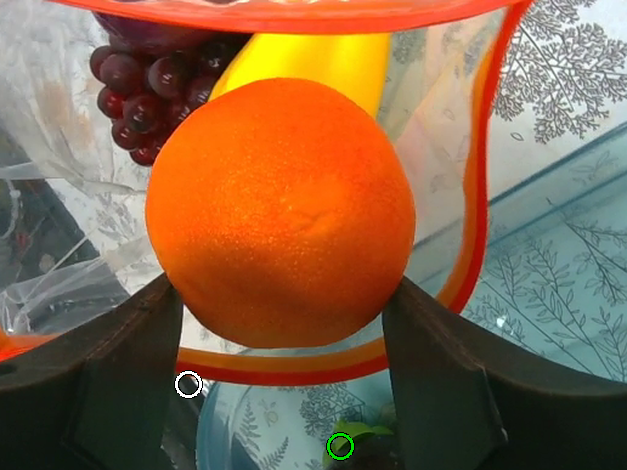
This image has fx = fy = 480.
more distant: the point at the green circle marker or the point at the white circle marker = point at the white circle marker
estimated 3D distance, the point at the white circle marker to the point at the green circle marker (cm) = 13.6
